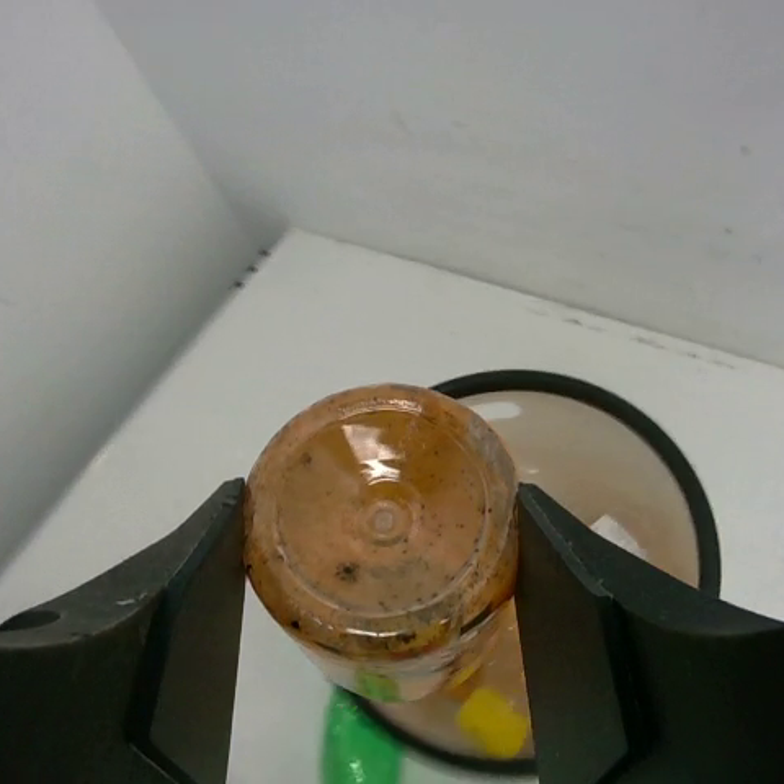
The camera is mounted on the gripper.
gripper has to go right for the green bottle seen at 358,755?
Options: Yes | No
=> No
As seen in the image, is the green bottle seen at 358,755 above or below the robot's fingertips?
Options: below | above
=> below
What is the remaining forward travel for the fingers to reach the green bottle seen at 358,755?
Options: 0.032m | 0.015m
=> 0.032m
